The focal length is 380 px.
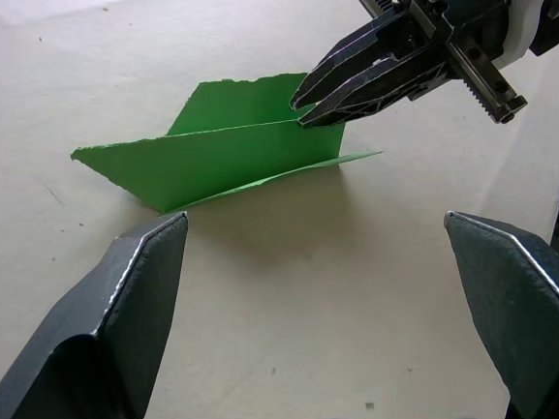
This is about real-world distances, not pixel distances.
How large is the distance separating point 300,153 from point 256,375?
114mm

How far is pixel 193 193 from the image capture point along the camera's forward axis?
0.18 metres

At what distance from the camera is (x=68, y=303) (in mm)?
64

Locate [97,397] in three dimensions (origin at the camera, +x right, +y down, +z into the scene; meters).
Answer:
(-0.030, 0.031, 0.063)

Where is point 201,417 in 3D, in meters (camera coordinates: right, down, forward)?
(-0.028, 0.073, 0.136)

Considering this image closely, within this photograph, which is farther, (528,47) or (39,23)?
(39,23)

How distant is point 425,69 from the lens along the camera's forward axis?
0.578 feet

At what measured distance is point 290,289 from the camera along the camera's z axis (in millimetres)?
173

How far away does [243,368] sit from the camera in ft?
0.49

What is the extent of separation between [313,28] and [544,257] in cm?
28.4

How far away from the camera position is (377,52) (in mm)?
189

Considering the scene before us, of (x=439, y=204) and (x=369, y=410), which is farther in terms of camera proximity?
(x=439, y=204)

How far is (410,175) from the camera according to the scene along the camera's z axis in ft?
0.79

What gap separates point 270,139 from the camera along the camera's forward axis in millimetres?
186

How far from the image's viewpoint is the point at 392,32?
0.606 feet

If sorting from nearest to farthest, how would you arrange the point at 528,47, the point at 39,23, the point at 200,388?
the point at 200,388
the point at 528,47
the point at 39,23

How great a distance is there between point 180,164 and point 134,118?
0.05m

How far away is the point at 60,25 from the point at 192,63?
8.1cm

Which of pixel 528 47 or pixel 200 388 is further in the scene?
pixel 528 47

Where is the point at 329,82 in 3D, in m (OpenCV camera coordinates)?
(0.026, -0.066, 0.196)

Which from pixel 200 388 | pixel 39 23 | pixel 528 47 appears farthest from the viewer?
pixel 39 23

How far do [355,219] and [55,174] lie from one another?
0.15 metres
